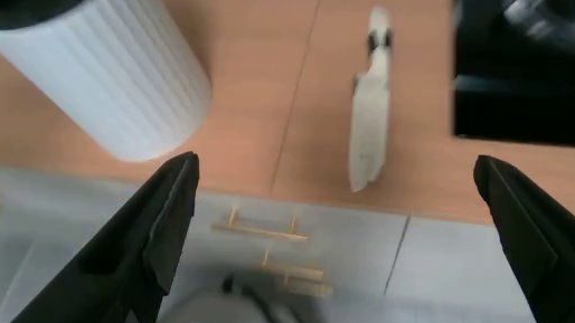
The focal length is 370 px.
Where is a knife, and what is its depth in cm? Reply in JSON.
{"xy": [370, 119], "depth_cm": 42.3}
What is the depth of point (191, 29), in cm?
53.3
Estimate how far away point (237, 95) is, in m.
0.474
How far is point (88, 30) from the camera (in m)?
0.294
